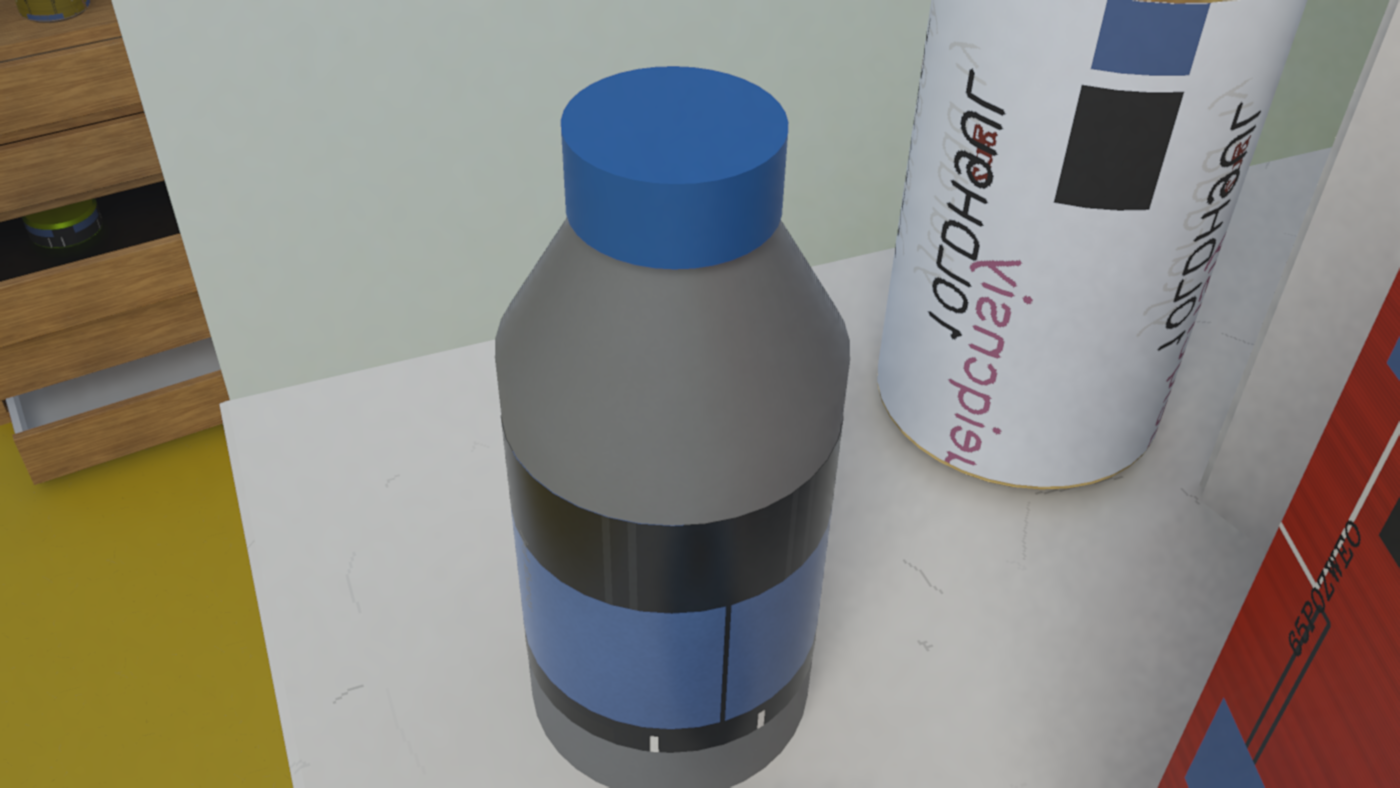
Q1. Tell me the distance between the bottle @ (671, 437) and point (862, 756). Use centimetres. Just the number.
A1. 9.5

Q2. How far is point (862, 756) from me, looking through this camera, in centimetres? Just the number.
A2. 24.2

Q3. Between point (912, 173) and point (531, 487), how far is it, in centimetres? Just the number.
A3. 11.7

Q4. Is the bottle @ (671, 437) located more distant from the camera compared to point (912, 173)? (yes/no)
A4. No

